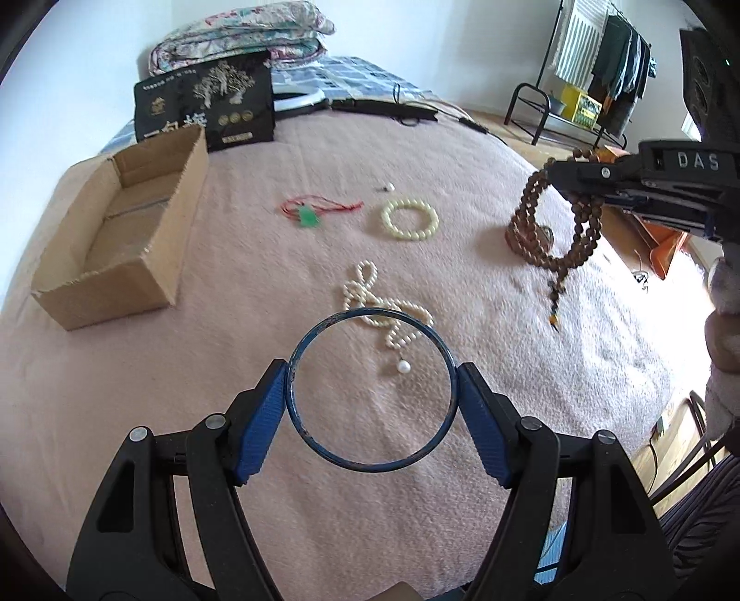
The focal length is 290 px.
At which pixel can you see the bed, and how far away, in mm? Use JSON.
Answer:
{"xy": [289, 524], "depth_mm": 122}

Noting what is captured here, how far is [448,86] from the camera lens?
59.58 inches

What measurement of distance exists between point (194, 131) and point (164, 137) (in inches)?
1.90

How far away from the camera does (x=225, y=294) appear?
20.7cm

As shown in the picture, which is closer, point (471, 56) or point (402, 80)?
point (402, 80)

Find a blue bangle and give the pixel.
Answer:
(295,361)

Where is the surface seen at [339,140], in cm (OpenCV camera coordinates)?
(-4.8, -23.1, 39.0)

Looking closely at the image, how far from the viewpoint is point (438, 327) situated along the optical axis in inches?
8.39

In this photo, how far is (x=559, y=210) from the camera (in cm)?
35.7

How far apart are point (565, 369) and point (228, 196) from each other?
385mm

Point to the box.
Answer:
[106,287]

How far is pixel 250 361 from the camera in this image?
180 millimetres

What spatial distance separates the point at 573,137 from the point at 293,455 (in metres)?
3.00

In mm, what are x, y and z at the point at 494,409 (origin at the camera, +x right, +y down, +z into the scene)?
(40, 38, 81)

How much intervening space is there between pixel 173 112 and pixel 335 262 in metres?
0.37

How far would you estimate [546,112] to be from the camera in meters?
1.25

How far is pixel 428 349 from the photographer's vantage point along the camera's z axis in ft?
0.66

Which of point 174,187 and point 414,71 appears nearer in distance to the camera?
point 174,187

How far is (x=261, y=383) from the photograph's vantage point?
0.316ft

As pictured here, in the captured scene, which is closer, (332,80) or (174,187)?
(174,187)
